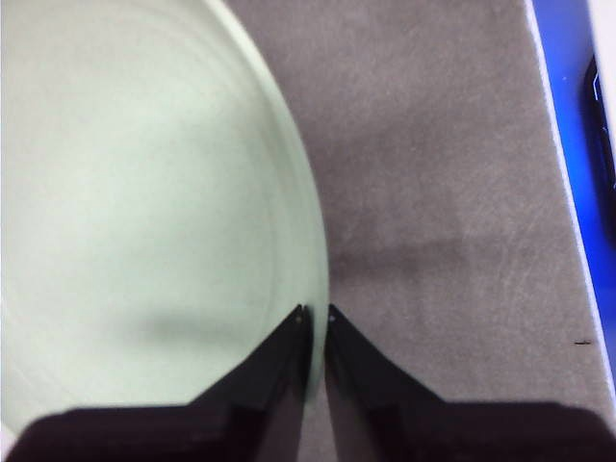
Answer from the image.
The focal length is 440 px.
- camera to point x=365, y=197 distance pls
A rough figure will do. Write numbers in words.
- thirty-three centimetres
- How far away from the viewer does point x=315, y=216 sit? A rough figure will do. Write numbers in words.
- fourteen centimetres
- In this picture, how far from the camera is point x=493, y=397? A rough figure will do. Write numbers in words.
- thirty centimetres
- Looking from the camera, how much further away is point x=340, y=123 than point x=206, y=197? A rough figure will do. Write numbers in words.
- eighteen centimetres
